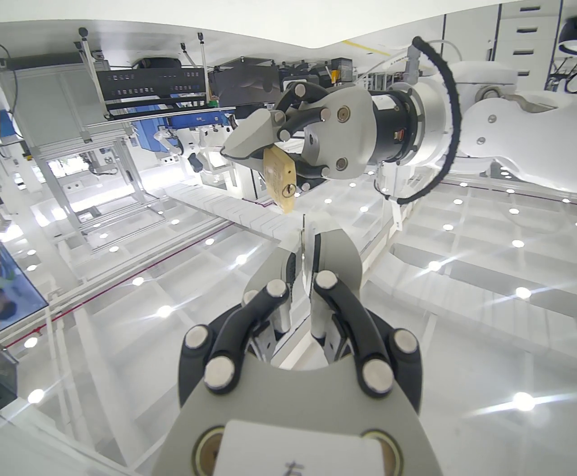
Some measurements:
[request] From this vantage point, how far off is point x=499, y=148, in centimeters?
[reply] 17.2 centimeters
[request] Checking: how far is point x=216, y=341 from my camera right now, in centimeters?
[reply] 6.9 centimeters
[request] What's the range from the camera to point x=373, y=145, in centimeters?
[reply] 17.2 centimeters
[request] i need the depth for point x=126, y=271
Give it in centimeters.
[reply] 395.1 centimeters
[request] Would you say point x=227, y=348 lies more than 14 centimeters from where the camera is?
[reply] no
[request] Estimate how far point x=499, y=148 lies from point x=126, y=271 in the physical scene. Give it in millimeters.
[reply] 5159 millimeters
